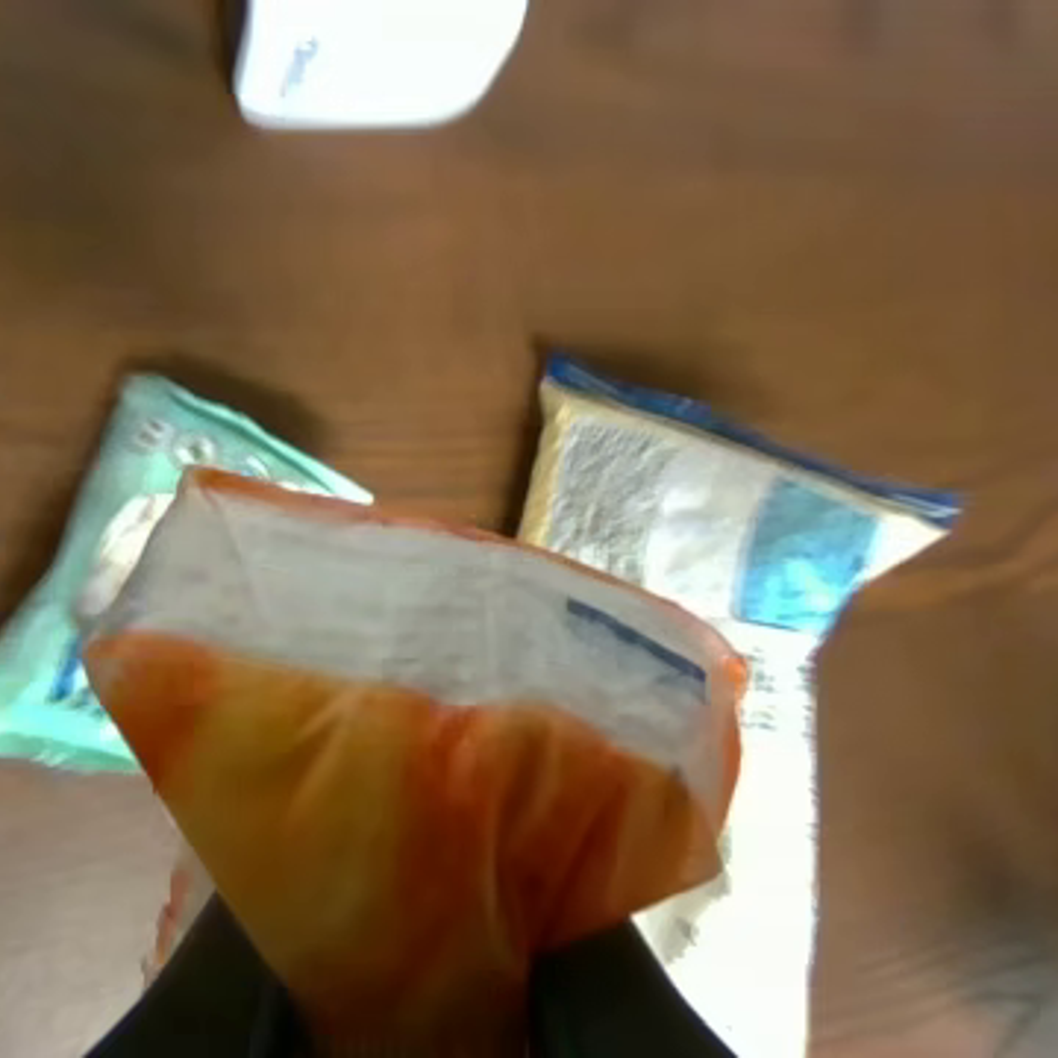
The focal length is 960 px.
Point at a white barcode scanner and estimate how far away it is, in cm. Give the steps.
Position in the image: (354, 63)
Opposite edges: (236, 64), (501, 64)
Span in pixels = 501 − 236 = 265 px
Actual span ≈ 8.0 cm
Distance = focal length × actual span / span in pixels = 960 × 8.0 / 265 = 29.0 cm
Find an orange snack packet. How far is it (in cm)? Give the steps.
Position in the image: (424, 715)
Opposite edges: (120, 724), (718, 863)
Span in pixels = √((718 − 120)² + (863 − 724)²) = 614 px
Actual span ≈ 4.5 cm
Distance = focal length × actual span / span in pixels = 960 × 4.5 / 614 = 7.0 cm
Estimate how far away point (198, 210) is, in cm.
30.7
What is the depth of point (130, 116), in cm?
30.1
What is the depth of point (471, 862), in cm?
6.7
